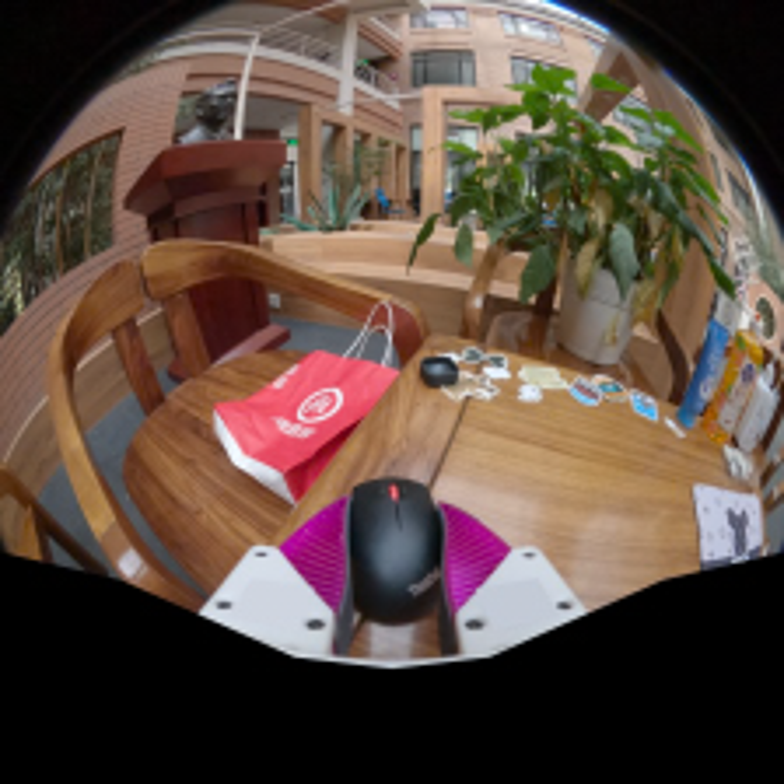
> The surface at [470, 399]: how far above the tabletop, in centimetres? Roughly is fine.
The surface at [470, 399] is 0 cm above the tabletop.
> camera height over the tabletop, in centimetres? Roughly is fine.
The camera is 20 cm above the tabletop.
